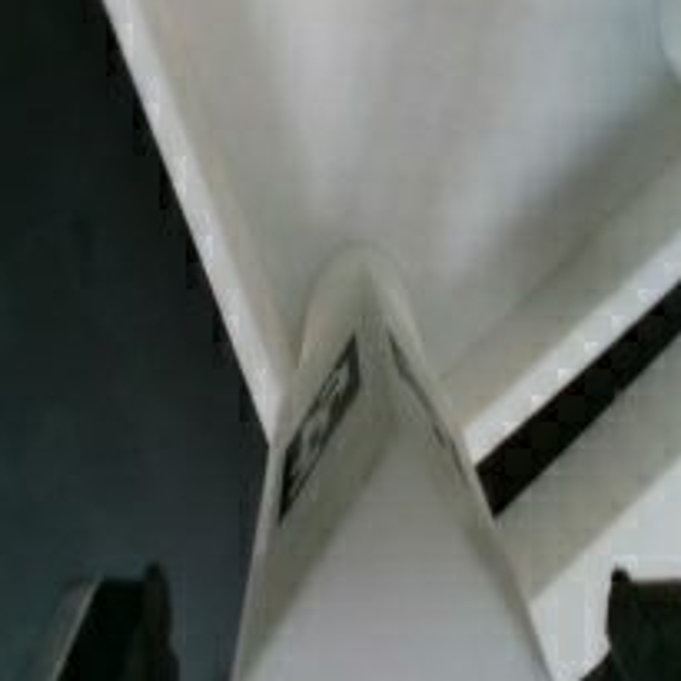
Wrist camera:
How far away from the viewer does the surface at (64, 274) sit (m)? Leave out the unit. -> 0.16
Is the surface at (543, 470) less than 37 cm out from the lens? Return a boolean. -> True
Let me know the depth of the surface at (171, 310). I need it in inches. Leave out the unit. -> 6
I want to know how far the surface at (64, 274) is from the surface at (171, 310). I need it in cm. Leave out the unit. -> 3
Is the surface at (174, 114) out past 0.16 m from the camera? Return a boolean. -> False
